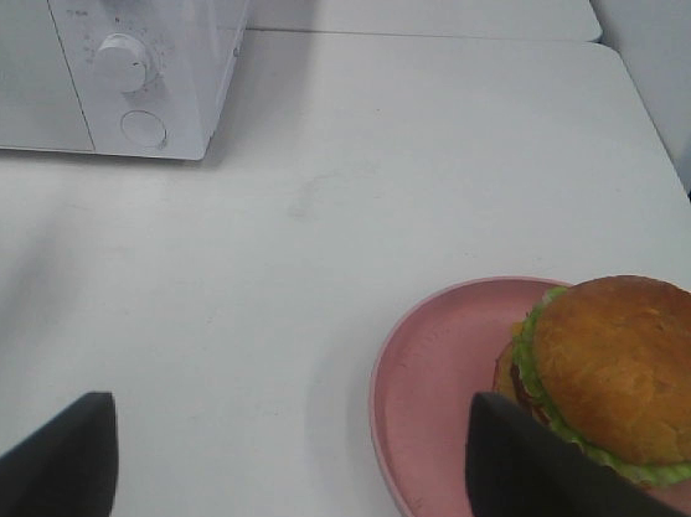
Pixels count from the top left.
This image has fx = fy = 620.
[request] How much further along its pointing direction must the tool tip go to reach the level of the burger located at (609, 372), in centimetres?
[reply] 19.0 cm
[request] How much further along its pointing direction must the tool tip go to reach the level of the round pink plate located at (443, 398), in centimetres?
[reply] 22.6 cm
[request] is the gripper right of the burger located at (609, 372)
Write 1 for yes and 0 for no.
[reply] 0
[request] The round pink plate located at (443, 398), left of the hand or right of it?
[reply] right
